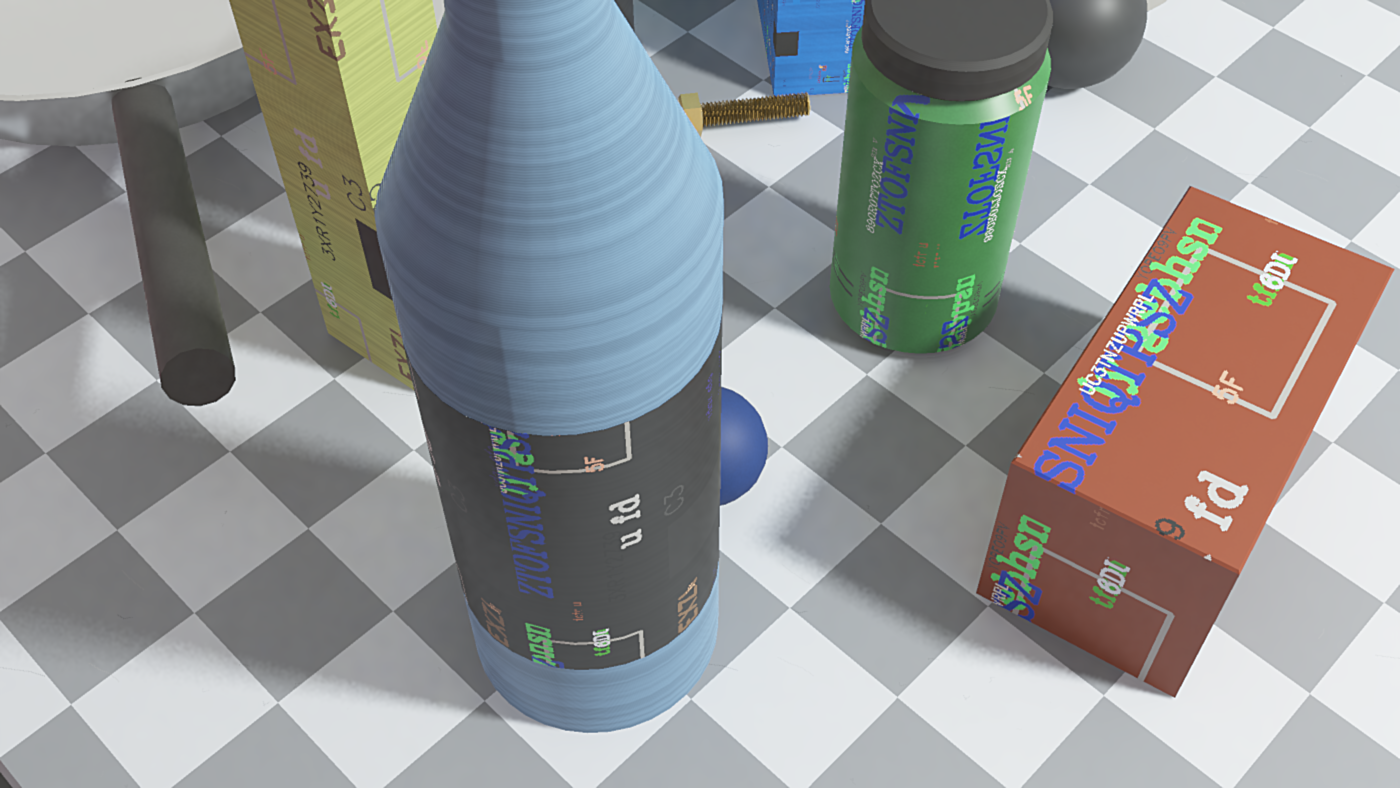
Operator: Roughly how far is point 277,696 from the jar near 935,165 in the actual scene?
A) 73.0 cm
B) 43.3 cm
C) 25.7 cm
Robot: C
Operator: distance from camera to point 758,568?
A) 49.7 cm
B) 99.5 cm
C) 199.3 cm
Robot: A
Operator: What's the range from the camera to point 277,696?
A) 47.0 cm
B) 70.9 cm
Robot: A
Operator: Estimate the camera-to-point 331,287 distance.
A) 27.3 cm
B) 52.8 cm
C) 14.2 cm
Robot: B
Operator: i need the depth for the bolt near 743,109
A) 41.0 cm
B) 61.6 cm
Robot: B
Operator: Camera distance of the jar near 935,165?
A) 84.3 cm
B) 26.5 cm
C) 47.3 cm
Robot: C
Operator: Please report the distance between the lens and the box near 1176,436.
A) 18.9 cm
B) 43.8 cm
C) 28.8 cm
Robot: B
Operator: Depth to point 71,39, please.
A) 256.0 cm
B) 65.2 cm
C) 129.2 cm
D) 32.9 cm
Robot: B
